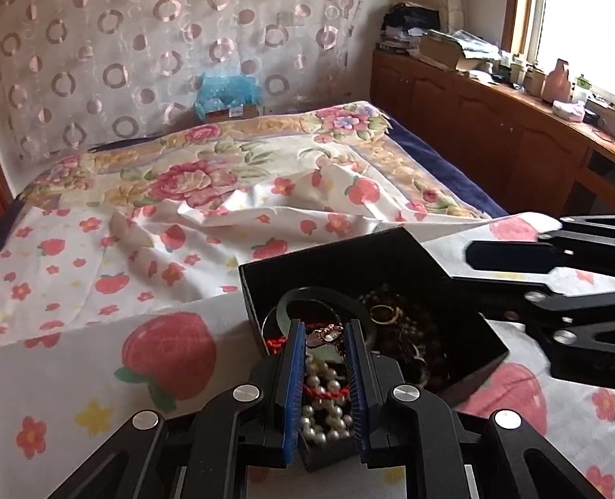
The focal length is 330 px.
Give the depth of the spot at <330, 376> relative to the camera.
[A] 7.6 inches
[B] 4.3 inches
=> [A] 7.6 inches
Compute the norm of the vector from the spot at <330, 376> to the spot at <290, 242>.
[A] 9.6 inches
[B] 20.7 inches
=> [B] 20.7 inches
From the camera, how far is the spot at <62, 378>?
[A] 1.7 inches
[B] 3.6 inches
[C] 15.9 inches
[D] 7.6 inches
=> [D] 7.6 inches
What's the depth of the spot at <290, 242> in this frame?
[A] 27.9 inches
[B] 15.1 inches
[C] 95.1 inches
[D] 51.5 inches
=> [A] 27.9 inches
